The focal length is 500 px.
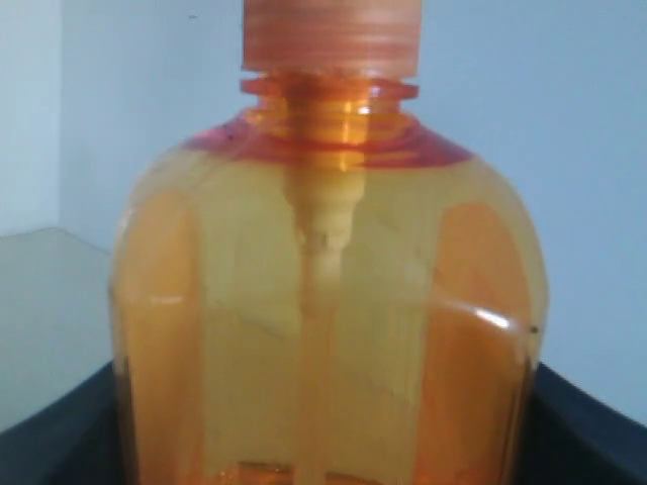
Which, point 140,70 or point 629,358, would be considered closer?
point 629,358

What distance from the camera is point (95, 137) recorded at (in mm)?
785

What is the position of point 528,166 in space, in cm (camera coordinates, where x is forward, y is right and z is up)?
(46.1, 19.0, 5.3)

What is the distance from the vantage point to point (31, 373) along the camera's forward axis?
1.928 ft

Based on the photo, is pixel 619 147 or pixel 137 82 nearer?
pixel 619 147

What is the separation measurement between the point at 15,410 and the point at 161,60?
1.473 ft

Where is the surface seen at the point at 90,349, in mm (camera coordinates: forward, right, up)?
(648, -299, -161)

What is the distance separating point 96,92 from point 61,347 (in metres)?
0.369

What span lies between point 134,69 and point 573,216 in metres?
0.579

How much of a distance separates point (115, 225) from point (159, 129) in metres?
0.222

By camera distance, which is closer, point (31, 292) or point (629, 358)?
point (629, 358)

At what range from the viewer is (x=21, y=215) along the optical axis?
892mm

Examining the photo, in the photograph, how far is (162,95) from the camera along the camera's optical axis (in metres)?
0.680

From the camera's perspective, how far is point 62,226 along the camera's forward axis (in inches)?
36.73

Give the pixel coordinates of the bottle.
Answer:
(330,303)

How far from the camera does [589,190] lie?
1.457ft

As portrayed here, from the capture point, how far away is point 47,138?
2.819ft

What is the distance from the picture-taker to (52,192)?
2.964 ft
